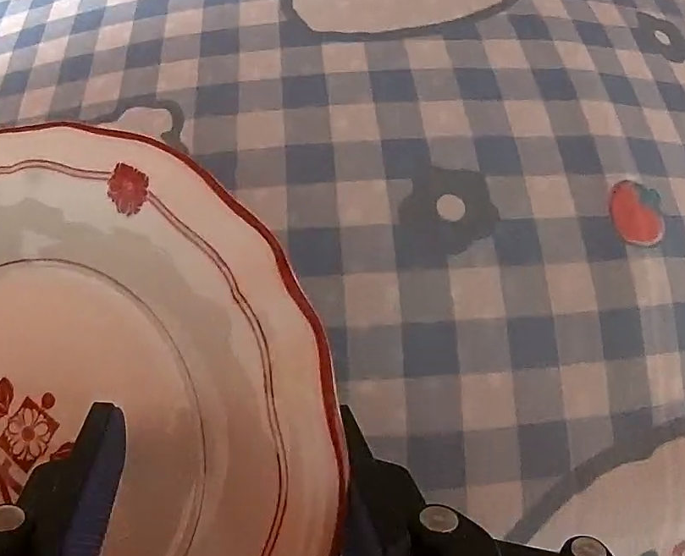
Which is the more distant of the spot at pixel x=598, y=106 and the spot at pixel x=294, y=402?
the spot at pixel x=598, y=106
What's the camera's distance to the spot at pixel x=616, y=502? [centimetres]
roughly 11.8 centimetres
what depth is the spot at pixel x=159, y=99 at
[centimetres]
roughly 16.1 centimetres
